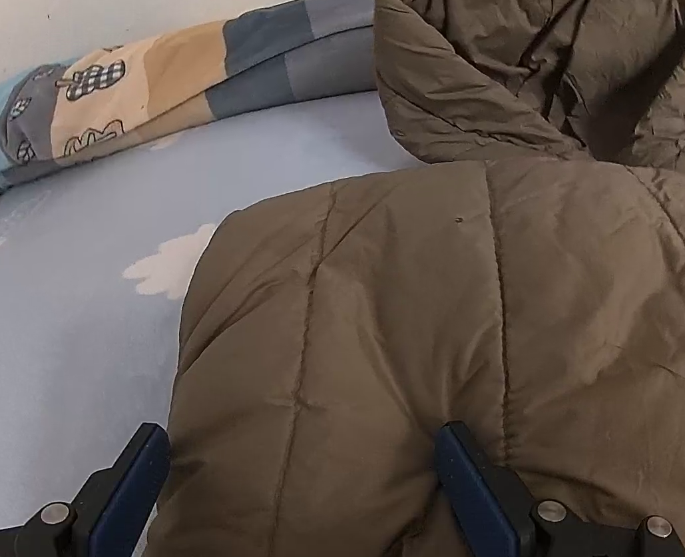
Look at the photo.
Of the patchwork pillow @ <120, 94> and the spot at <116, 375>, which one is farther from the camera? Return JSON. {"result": "patchwork pillow @ <120, 94>"}
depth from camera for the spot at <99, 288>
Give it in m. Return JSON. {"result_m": 0.283}
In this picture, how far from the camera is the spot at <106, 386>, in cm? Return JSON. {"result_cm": 20.8}
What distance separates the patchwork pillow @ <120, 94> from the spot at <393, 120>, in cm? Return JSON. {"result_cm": 41.2}
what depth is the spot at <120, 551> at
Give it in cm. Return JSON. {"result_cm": 6.5}
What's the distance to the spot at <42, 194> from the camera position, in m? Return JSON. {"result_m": 0.501}
